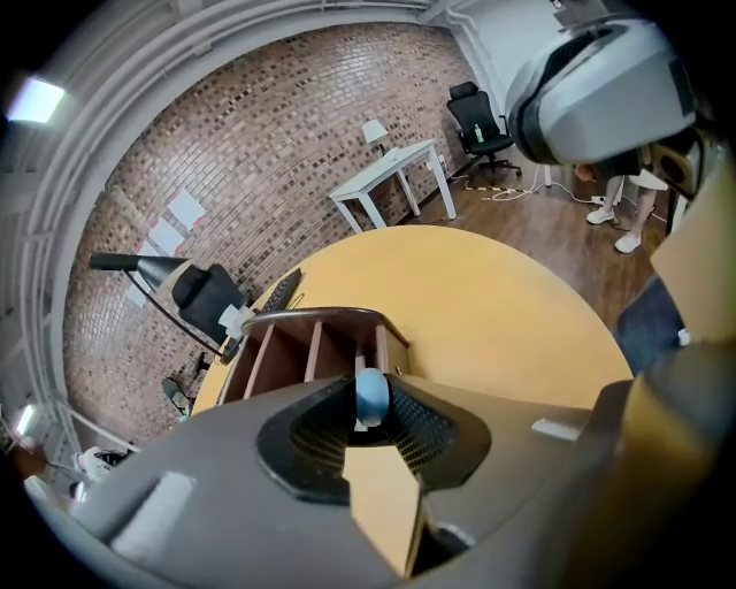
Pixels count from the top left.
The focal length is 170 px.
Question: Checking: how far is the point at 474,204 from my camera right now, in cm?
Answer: Its depth is about 150.3 centimeters.

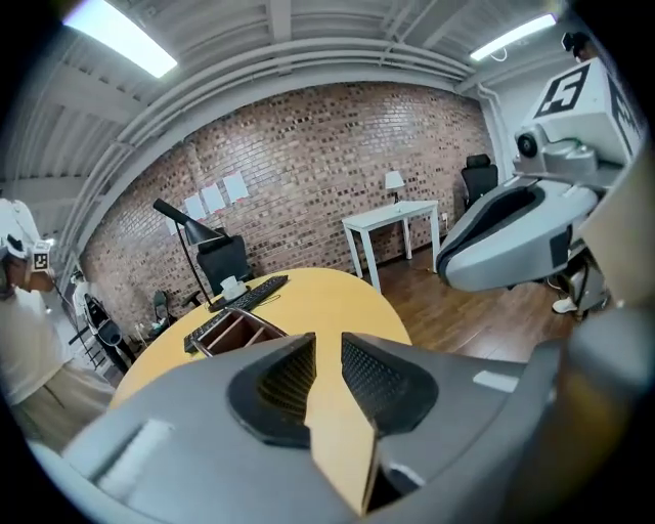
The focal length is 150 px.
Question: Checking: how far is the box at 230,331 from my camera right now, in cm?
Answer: Its depth is about 23.1 centimeters.

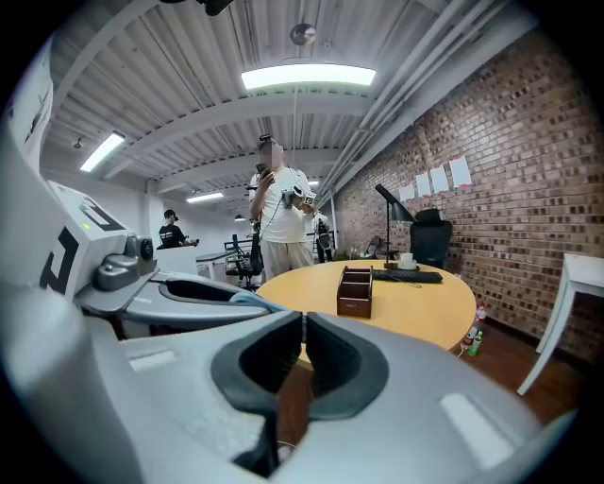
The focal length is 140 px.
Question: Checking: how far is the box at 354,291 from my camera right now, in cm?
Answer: Its depth is about 42.3 centimeters.

